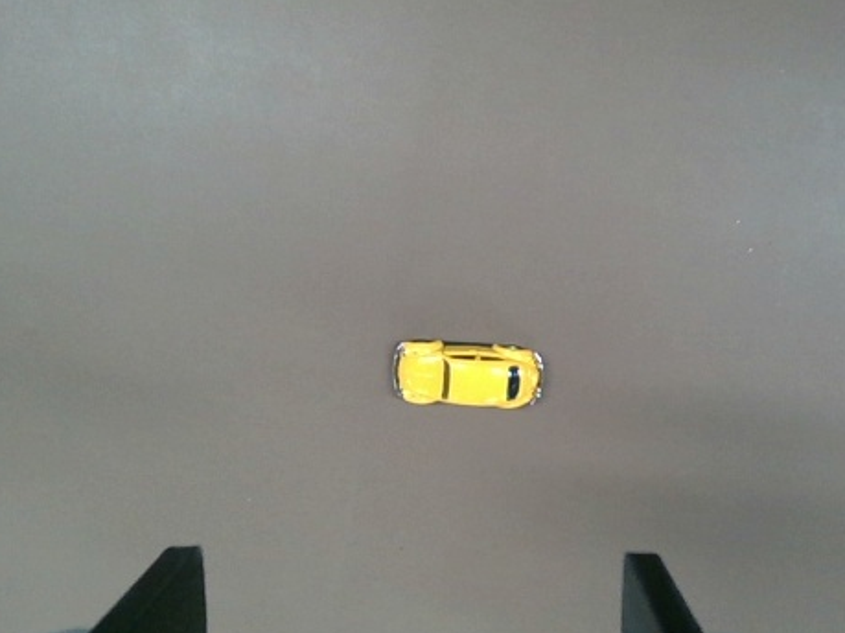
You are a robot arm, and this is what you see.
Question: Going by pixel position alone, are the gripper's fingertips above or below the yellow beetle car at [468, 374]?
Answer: below

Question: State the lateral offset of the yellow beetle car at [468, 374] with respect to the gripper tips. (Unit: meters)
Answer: right: 0.016 m

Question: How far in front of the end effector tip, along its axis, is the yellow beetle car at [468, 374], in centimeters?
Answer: ~35.5 cm

